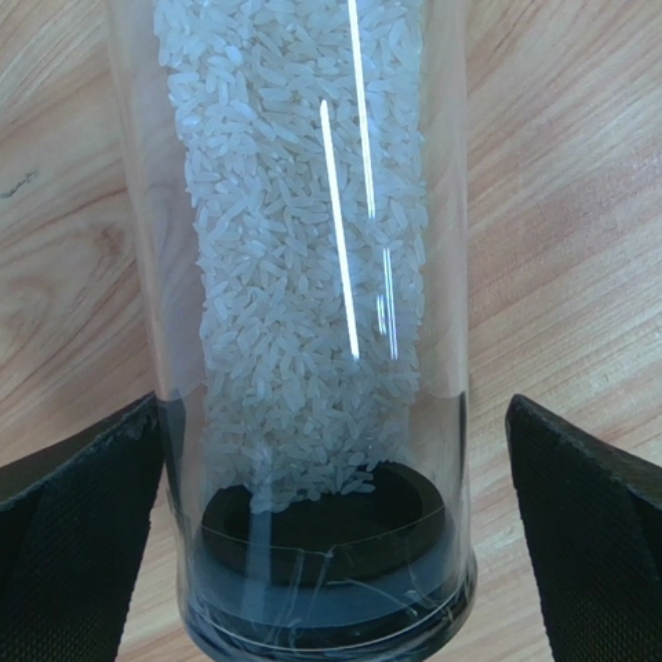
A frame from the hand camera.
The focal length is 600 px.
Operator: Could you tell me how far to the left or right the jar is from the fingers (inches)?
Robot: left: 0.3
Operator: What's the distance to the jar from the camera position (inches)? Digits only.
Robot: 4.3
